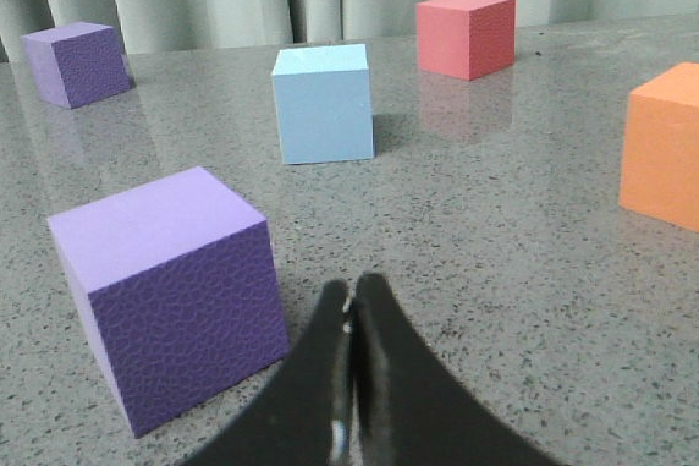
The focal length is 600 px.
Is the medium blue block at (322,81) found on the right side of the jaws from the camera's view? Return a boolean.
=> False
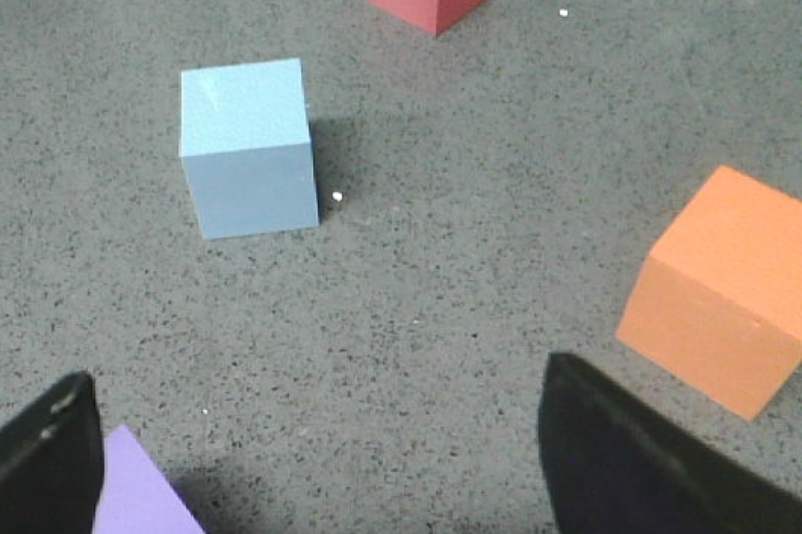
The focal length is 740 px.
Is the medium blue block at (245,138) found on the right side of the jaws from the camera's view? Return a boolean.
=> False
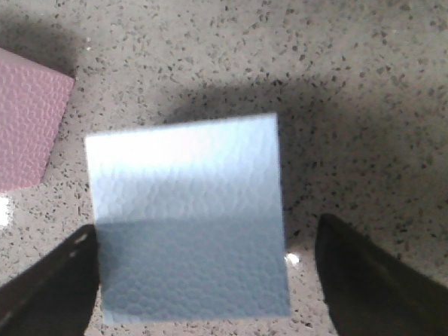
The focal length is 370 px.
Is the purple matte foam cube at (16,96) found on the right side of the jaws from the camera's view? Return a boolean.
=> False
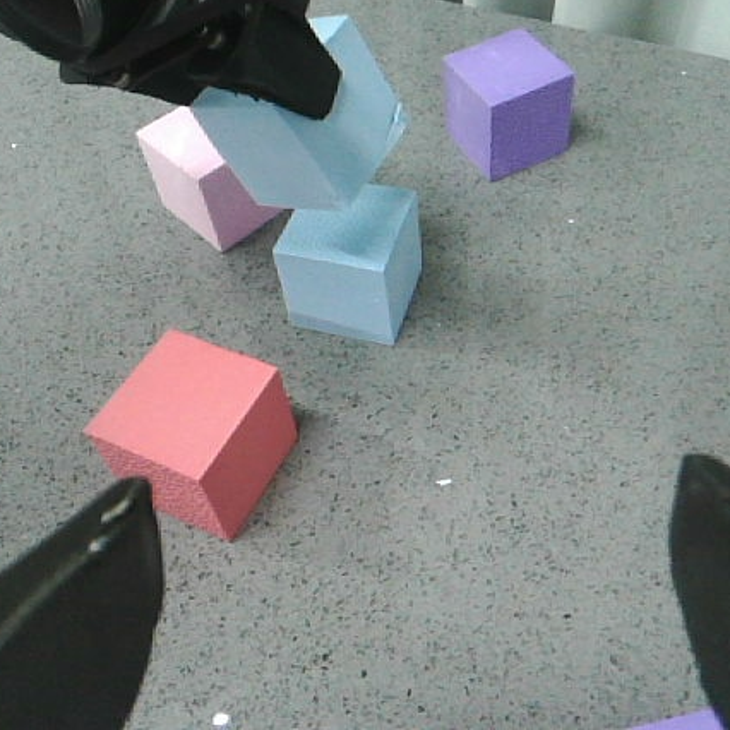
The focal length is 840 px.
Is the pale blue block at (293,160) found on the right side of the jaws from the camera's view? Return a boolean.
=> False
